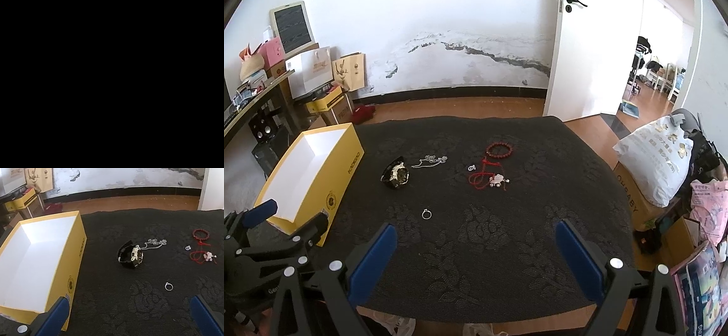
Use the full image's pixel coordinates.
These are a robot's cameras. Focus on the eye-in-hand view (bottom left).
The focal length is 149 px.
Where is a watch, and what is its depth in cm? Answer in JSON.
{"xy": [131, 255], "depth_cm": 37.5}
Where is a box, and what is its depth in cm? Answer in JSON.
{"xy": [69, 267], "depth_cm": 32.8}
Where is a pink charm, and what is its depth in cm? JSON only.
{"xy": [209, 256], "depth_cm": 40.7}
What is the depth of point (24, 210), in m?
1.14
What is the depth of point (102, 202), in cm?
161.0
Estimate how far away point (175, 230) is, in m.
0.50
